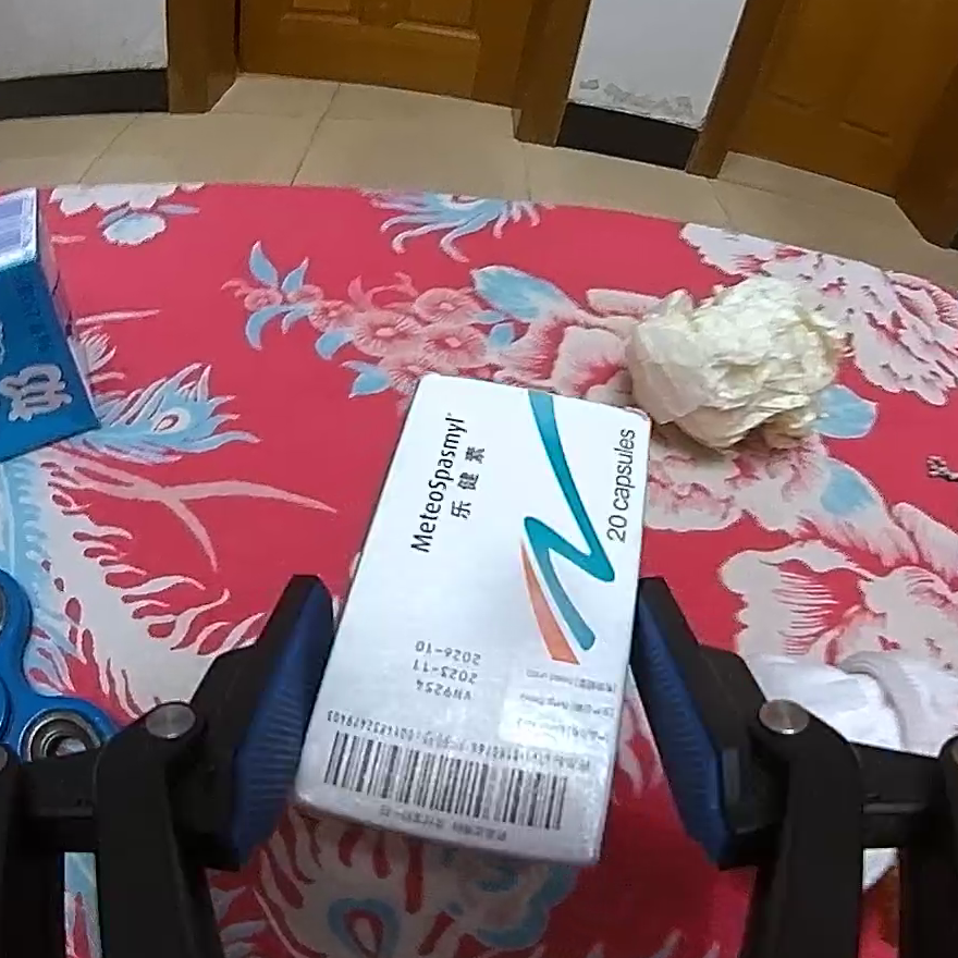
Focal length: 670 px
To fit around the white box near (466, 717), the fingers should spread 4.8 centimeters.
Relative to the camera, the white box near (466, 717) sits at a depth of 9.8 centimeters.
